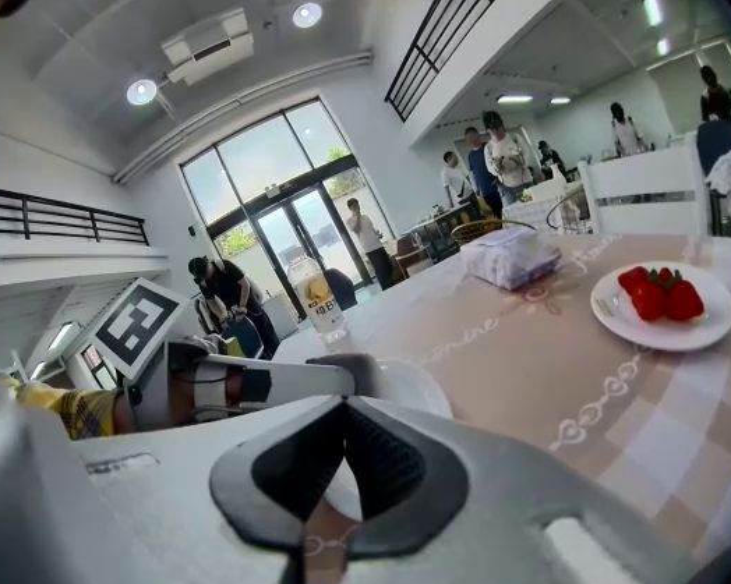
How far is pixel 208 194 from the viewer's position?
3470 millimetres

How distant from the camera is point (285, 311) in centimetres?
370.0

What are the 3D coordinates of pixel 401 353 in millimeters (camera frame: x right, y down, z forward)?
(48, 81, 273)

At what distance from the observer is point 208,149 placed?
3.291 m

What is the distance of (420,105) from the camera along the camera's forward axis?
3.039m

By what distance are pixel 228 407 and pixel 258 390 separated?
2.3cm

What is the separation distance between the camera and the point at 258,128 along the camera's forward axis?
11.384ft

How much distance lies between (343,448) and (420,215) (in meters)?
4.368

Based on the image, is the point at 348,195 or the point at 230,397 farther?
the point at 348,195

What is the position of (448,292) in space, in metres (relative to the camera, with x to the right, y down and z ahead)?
(0.156, 0.000, 0.386)

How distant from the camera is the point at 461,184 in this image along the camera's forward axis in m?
3.214

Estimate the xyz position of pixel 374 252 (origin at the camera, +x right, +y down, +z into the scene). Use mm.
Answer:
(145, -606, 3241)

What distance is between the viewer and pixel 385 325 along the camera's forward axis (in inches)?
14.82

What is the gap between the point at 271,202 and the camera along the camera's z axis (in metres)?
3.799

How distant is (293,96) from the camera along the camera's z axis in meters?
3.263

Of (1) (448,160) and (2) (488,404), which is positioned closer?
(2) (488,404)

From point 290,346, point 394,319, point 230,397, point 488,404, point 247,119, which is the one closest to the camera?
point 230,397

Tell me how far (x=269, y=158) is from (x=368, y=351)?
15.754 ft

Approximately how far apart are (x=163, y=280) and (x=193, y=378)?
16.485 ft

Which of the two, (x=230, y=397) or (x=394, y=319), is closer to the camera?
(x=230, y=397)

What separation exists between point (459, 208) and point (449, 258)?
3.074 meters

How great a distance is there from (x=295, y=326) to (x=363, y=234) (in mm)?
2084

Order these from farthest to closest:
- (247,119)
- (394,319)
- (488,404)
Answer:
(247,119) → (394,319) → (488,404)
